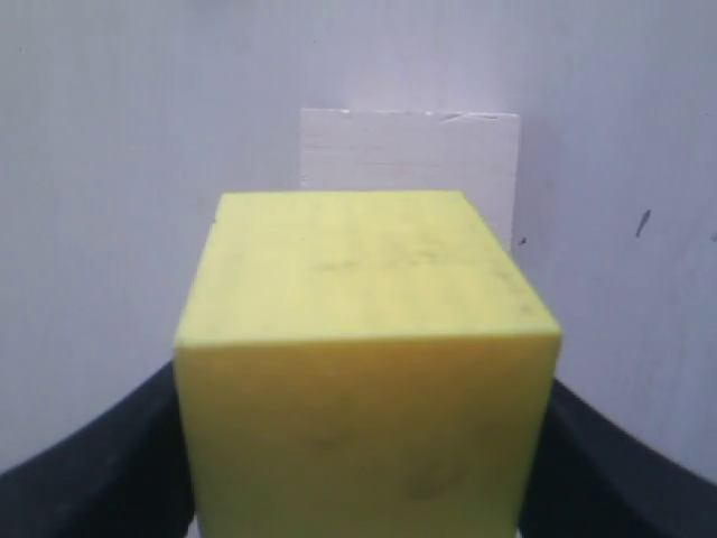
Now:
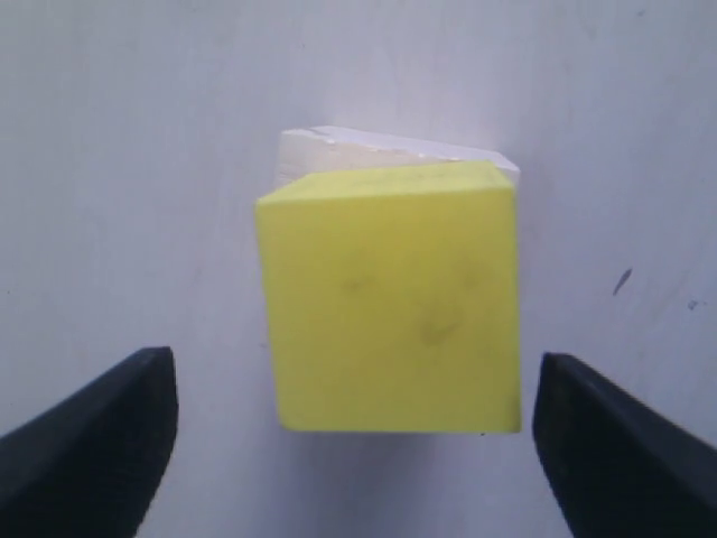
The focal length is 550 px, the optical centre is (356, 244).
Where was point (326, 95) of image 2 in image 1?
[340, 84]
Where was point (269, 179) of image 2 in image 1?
[297, 169]
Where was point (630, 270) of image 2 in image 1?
[648, 211]
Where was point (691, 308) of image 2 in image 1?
[714, 241]
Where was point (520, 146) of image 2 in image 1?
[526, 107]
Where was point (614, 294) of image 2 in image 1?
[635, 237]
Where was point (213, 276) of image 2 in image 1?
hidden
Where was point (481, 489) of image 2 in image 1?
hidden
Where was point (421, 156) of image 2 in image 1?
[429, 114]
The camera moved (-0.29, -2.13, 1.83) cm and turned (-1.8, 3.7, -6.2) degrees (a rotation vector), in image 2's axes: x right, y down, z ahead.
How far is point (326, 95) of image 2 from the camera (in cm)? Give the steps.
Same point in image 1: (340, 84)
Lens distortion: small
Without the rotation = (340, 84) rotated by (1.8, -3.7, 6.2) degrees = (323, 62)
Shift in y = 62 - 95 = -33 px
Pixels from centre = 62 - 244 = -182 px
Depth = (focal length * move down - pixels from centre * move ahead) / shift = (550 * (-2.13) - (-182) * 1.83) / (-33) = (-1171.5 - (-333.06)) / (-33) = -838.44 / (-33) = 25.4 cm
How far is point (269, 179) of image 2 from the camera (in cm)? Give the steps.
Same point in image 1: (297, 169)
Lens distortion: small
Without the rotation = (297, 169) rotated by (1.8, -3.7, 6.2) degrees = (270, 143)
Shift in y = 143 - 179 = -36 px
Pixels from centre = 143 - 244 = -101 px
Depth = (focal length * move down - pixels from centre * move ahead) / shift = (550 * (-2.13) - (-101) * 1.83) / (-36) = (-1171.5 - (-184.83)) / (-36) = -986.67 / (-36) = 27.4 cm
